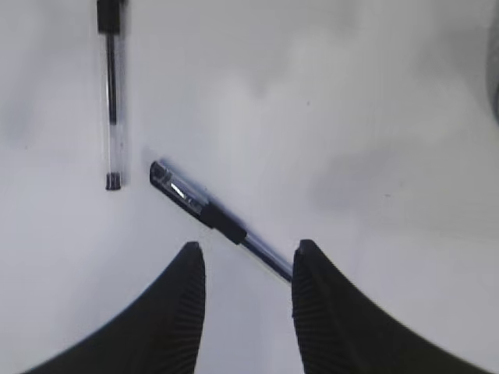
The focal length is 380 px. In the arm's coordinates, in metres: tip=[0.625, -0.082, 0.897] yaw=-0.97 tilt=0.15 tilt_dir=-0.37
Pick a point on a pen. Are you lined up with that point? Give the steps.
Pen: at (182, 192)
Going straight down, the gripper lands at: (221, 156)
Error right in the picture ≈ -0.022 m
Error up in the picture ≈ -0.019 m
Picture right, in the arm's axes = (cos(yaw), sin(yaw)) = (cos(-0.97), sin(-0.97)) = (0.565, -0.825)
Picture up, in the arm's axes = (-sin(yaw), cos(yaw)) = (0.825, 0.565)
Move = error right · picture right + error up · picture up = -0.022 · (0.565, -0.825) + (-0.019) · (0.825, 0.565) = (-0.028, 0.007) m
Goal = tip + move = (0.625, -0.082) + (-0.028, 0.007) = (0.597, -0.075) m
Length of the move = √((-0.028)² + 0.007²) = 0.029 m
Lined up (within 0.02 m)? 0.029 ≥ 0.02, so no
